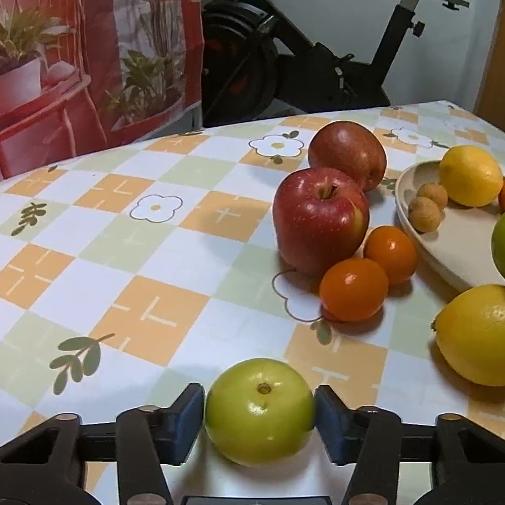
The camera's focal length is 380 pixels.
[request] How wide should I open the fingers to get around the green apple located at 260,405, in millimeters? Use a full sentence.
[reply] The real width of the green apple located at 260,405 is roughly 43 millimetres.
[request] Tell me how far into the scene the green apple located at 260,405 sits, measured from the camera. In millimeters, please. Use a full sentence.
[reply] Measured from the camera, the green apple located at 260,405 is 133 millimetres away.
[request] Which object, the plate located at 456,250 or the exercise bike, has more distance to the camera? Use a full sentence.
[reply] Of the plate located at 456,250 and the exercise bike, the one sitting further away is the exercise bike.
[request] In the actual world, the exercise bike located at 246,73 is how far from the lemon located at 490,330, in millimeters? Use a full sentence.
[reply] The estimated distance from the lemon located at 490,330 to the exercise bike located at 246,73 is 1283 millimetres.
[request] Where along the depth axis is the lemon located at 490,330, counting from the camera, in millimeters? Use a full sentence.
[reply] The camera sees the lemon located at 490,330 at a depth of 160 millimetres.
